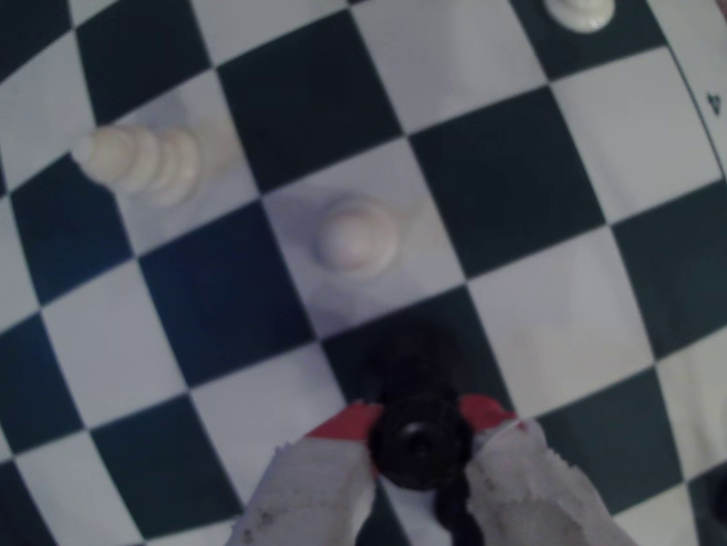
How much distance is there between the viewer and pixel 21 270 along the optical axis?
157mm

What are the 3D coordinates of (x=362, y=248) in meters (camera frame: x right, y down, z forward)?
(0.000, -0.005, 0.119)

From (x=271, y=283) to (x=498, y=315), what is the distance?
0.055 m

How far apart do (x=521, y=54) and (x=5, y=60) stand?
158 mm

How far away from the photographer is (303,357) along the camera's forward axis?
5.89 inches

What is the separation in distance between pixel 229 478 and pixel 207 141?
0.087m

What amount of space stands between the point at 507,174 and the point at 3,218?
0.476 feet

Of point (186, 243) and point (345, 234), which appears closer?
point (345, 234)

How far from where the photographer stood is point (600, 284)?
0.466 feet

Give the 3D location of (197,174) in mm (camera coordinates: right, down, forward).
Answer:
(-41, -24, 148)

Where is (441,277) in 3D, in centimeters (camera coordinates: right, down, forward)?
(1.8, 0.1, 14.6)

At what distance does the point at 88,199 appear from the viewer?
15.4 cm

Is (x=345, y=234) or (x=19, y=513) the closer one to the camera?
(x=345, y=234)

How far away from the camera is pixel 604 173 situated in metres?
0.141

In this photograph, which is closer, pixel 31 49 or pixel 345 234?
pixel 345 234

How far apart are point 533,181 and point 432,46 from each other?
1.63 inches

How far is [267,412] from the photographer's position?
151 millimetres

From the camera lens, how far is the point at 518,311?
0.474 ft

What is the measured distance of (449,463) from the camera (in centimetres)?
10.7

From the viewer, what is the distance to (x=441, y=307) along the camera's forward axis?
0.479 ft

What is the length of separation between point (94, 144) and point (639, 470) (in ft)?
0.493
